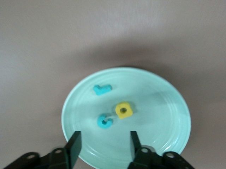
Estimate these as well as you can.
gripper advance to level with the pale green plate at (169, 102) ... 0.039 m
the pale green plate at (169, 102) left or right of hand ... Right
